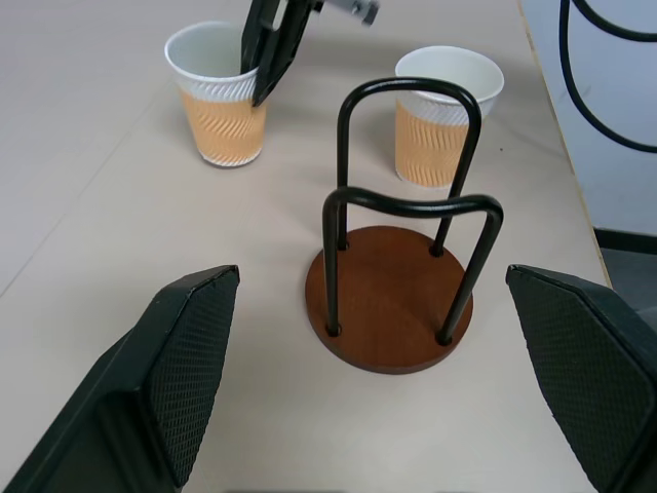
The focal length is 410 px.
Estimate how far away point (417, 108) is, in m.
0.271
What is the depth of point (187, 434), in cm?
7.2
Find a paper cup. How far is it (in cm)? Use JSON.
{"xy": [203, 51], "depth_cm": 31.0}
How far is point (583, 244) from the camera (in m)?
0.289
